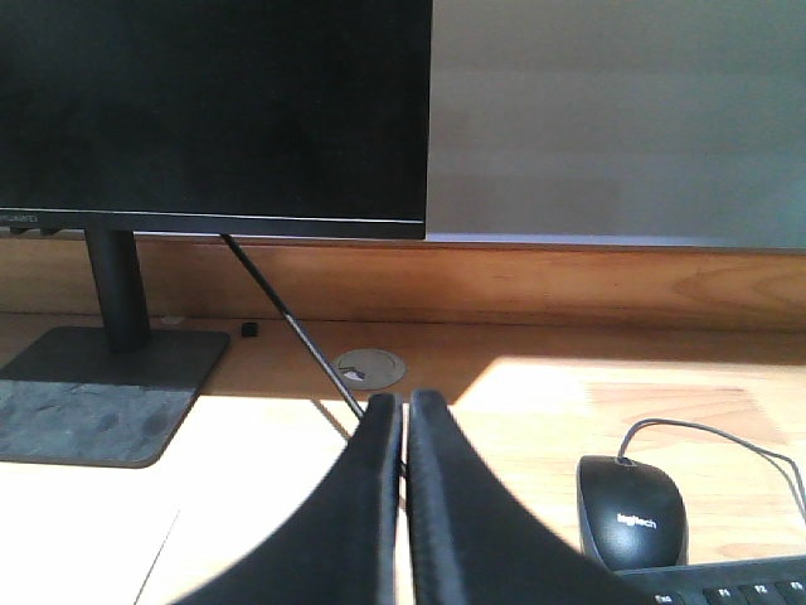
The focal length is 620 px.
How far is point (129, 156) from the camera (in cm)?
40.1
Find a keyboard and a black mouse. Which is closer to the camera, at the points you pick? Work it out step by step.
Keyboard: at (757, 580), depth: about 32.4 cm
Black mouse: at (634, 528), depth: about 35.8 cm
Compare the depths: 32.4 < 35.8
Closer to the camera: keyboard
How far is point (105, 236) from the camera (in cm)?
52.0
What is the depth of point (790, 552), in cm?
37.9
